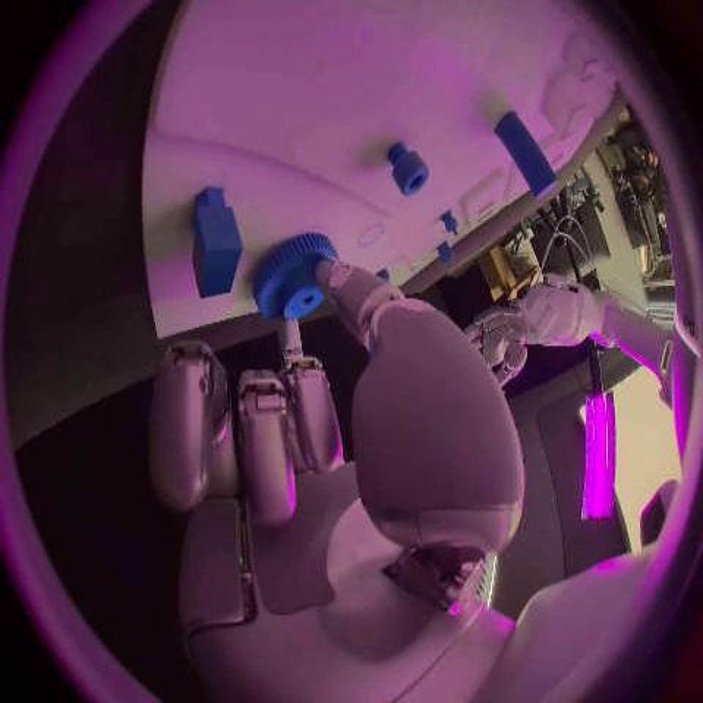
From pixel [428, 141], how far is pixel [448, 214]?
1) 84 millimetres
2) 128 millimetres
2
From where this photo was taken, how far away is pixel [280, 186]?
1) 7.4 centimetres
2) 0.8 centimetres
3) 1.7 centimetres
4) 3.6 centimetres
1
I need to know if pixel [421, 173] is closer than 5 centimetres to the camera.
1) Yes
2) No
2
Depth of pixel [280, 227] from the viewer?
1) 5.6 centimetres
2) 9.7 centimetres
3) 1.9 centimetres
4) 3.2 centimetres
2
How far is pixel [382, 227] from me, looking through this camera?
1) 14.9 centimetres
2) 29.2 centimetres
1
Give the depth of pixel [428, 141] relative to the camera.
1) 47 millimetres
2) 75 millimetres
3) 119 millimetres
2
